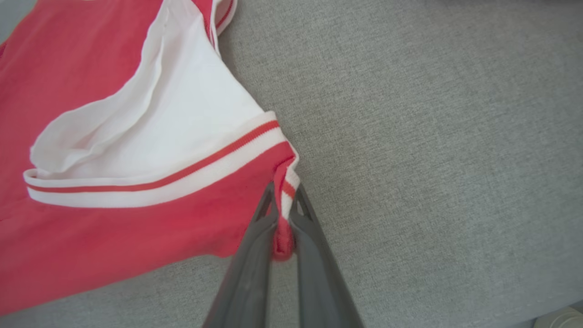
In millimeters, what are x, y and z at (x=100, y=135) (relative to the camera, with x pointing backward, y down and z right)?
(-142, -30, -124)

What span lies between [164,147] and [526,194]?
20.9cm

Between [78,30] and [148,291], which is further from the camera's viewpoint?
[78,30]

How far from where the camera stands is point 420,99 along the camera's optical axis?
0.127 metres

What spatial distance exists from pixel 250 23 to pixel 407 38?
10.0cm

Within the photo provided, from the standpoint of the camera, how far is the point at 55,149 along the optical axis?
0.140 metres

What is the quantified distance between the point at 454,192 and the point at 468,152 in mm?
24

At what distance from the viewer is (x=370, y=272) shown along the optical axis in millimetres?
123

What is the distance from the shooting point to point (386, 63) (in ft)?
0.431

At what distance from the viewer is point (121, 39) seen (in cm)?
15.1

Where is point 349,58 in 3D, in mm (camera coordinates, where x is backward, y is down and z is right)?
(-134, -74, 35)

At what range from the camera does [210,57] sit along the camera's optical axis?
0.136 m

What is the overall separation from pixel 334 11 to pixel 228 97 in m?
0.088

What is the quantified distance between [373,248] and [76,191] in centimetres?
18.2

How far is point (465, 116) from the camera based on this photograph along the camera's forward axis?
4.85 inches

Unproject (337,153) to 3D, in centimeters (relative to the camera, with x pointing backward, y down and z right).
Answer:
(-12.9, -1.6, 2.6)

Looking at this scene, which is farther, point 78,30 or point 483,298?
point 78,30

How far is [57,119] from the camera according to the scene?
14.2cm

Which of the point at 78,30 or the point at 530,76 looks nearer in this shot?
the point at 530,76

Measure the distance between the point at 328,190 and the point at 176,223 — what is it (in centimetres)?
9.0

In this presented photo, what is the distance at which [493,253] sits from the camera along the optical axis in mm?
119
